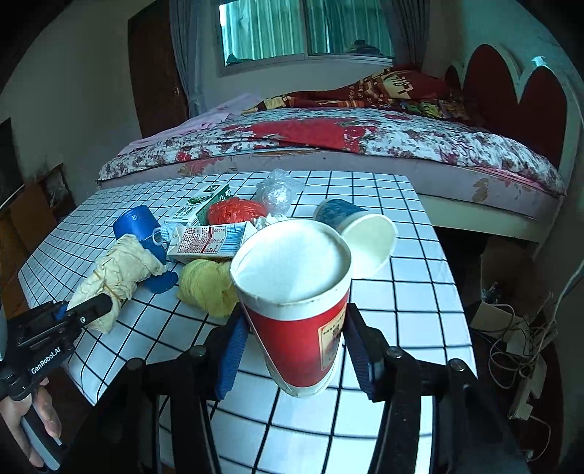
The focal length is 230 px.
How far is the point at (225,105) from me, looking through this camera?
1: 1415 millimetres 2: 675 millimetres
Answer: 1: 1415 millimetres
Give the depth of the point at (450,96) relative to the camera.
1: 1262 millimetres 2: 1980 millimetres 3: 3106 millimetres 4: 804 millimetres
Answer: 4: 804 millimetres
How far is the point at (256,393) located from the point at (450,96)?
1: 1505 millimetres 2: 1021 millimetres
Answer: 1: 1505 millimetres
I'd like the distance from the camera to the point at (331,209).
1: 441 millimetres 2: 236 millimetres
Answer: 2: 236 millimetres
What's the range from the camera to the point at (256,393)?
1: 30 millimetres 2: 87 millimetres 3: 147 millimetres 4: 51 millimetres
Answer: 3: 147 millimetres
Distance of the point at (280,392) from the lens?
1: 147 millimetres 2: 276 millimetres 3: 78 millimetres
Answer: 1: 147 millimetres
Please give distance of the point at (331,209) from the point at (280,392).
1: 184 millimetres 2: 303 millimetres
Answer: 1: 184 millimetres
